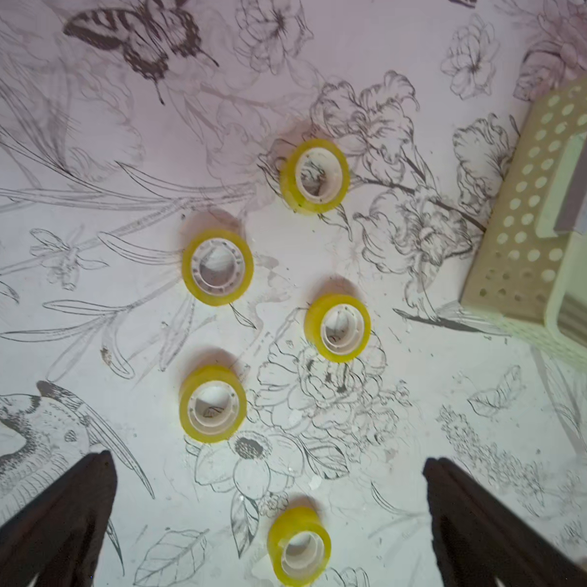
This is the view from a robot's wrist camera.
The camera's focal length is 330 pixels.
Q: How far to the side of the end effector does the tape roll at pixel [315, 172] lie?
A: Approximately 3.2 centimeters to the right.
Q: How deep is the tape roll at pixel [315, 172] relative to the fingertips, in the gripper's pointing direction?
A: Around 19.8 centimeters forward.
Q: Estimate the vertical offset, in the gripper's frame, from the end-effector axis to the tape roll at pixel [315, 172].
A: Move 4.9 centimeters up.
